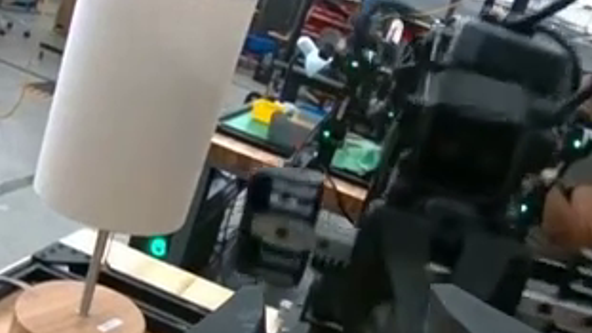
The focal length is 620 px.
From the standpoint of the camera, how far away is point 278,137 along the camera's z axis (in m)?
2.01

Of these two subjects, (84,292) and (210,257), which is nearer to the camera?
(84,292)

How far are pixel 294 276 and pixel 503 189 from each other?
0.11 meters

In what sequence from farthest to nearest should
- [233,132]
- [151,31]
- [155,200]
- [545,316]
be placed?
[233,132], [155,200], [151,31], [545,316]

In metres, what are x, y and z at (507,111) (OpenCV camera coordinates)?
(0.092, -0.024, 0.271)

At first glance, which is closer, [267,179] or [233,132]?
[267,179]

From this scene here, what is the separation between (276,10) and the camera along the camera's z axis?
4.78 meters

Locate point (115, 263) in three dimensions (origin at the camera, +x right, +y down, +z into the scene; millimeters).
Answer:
(-249, 135, 843)

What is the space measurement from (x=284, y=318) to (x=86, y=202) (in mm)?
366

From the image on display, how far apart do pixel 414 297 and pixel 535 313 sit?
0.07 meters

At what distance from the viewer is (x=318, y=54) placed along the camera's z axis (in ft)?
8.74

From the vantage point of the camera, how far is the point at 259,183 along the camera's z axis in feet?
0.94

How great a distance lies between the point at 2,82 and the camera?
4739 mm

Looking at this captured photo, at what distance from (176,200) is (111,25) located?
17.5 cm

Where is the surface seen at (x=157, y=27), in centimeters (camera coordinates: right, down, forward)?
(-11.7, -11.6, 53.0)

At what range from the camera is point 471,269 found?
0.25 meters

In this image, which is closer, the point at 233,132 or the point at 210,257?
the point at 233,132

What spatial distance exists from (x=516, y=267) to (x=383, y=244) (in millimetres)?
56

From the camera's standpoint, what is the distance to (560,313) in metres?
0.26

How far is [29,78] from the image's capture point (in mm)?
5065

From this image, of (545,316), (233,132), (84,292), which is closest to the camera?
(545,316)

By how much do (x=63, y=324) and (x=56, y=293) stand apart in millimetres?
61

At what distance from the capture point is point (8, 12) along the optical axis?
5.81 metres
